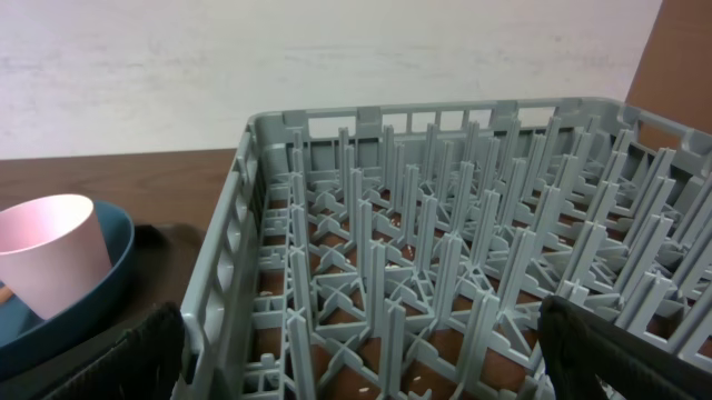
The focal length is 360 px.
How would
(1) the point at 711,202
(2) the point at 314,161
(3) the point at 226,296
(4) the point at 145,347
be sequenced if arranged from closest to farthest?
(4) the point at 145,347, (3) the point at 226,296, (1) the point at 711,202, (2) the point at 314,161

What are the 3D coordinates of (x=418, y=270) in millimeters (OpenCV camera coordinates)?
(58, 64, 320)

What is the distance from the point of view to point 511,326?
0.269 m

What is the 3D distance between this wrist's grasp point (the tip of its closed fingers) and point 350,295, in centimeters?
21.7

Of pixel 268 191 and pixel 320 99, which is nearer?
pixel 268 191

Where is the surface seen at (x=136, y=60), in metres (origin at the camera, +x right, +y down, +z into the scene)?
(-0.310, -0.197, 0.512)

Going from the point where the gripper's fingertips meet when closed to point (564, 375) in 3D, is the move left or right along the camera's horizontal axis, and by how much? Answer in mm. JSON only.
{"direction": "right", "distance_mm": 50}

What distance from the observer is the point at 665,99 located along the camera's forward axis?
1.757 feet

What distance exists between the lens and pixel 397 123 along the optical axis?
0.480 metres

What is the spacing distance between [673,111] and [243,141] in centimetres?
60.9

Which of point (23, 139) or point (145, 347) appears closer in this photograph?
point (145, 347)

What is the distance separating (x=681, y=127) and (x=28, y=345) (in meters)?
0.586

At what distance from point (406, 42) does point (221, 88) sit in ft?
0.931

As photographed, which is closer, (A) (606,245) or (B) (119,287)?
(B) (119,287)

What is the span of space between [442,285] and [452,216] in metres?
0.125

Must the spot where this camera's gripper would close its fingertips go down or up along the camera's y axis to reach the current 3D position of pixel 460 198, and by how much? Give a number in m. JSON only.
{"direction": "up", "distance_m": 0.035}

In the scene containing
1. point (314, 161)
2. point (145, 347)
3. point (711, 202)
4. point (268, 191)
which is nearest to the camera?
point (145, 347)

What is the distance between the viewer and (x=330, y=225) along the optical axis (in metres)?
0.380

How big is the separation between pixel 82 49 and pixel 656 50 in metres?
0.841

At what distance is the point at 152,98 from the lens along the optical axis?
1.771 feet

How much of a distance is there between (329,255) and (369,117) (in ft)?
0.649

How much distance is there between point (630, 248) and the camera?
1.101 feet

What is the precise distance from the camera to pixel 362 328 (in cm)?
27.0

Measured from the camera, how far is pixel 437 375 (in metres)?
0.252

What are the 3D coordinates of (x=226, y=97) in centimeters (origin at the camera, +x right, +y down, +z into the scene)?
(-19.3, -15.5, 54.9)

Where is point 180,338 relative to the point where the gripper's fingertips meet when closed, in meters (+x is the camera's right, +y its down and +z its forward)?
(-0.045, 0.002, 0.000)

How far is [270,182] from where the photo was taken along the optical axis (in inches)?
17.97
